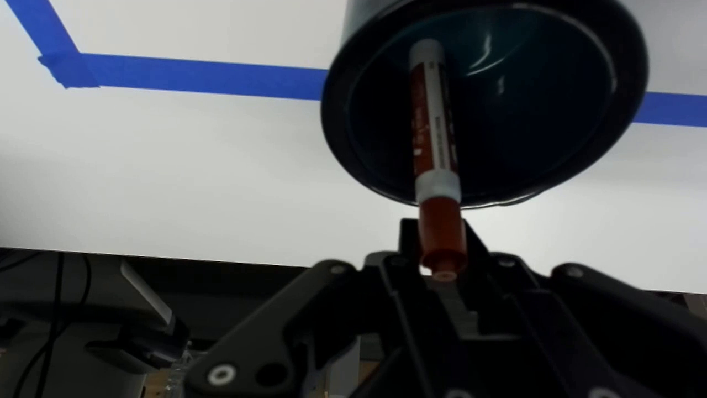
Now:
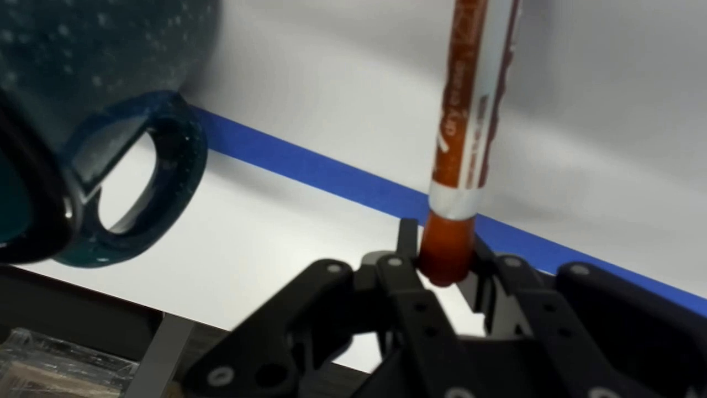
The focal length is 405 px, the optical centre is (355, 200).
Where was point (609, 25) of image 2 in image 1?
out of view
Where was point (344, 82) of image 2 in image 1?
[650, 24]
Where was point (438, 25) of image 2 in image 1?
out of view
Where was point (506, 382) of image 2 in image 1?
on the gripper
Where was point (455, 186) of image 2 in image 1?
moved
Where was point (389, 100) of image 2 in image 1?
[689, 27]
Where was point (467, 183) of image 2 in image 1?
moved
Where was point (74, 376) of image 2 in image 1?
hidden
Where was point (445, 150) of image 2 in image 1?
moved
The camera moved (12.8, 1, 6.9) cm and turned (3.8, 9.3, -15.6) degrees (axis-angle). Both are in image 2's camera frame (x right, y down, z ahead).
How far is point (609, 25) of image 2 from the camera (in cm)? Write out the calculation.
In image 1: out of view, so can't triangulate
Depth by eye ≈ 12.0 cm
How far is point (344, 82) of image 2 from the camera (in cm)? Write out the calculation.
In image 1: (650, 24)
Lens distortion: small
With the camera's turn undone = (650, 24) rotated by (-3.8, -9.3, 15.6) degrees = (583, 137)
Shift in x = 583 - 344 = 239 px
Pixels from centre = 583 - 355 = 228 px
Depth = (focal length × move right - pixels from centre × move ahead) / shift = (405 × 12.8 - 228 × 6.9) / 239 = (5184 - 1573.2) / 239 = 3610.8 / 239 = 15.1 cm
